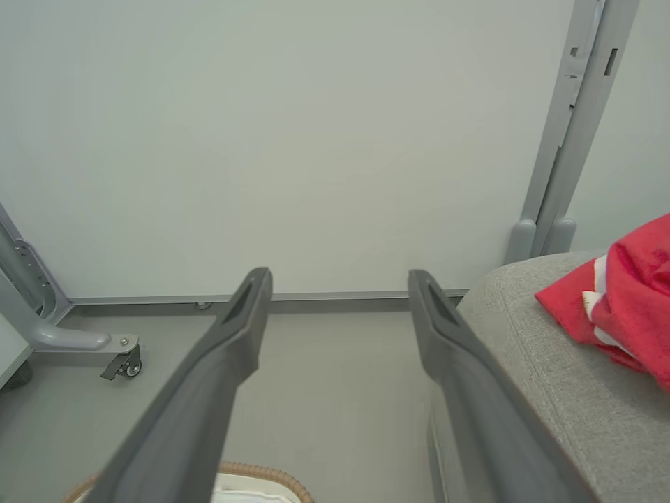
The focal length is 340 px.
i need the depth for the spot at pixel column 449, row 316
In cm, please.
9 cm
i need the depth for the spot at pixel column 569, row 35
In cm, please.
46 cm
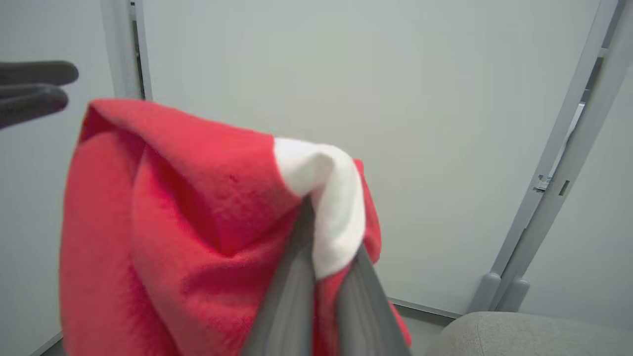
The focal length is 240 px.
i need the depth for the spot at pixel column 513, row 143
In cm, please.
51 cm
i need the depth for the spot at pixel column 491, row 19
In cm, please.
44 cm
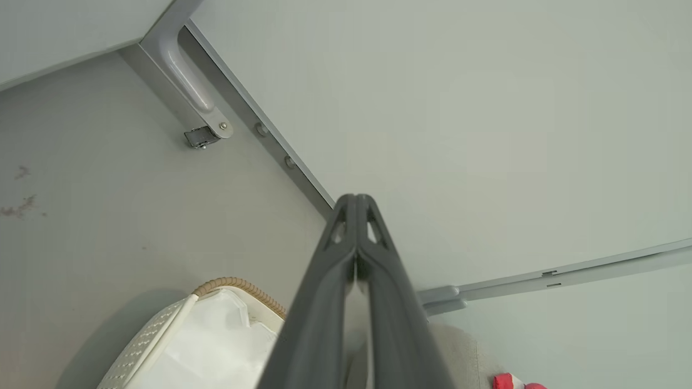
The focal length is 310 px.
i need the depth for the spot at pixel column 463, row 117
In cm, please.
59 cm
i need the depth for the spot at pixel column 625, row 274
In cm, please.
75 cm
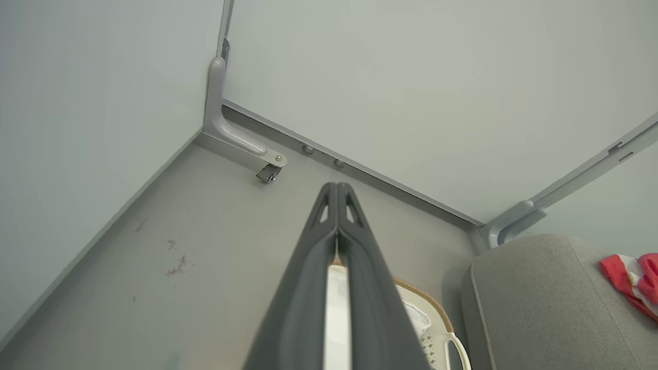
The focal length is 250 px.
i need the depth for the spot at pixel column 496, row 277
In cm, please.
55 cm
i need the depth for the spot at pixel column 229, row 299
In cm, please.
46 cm
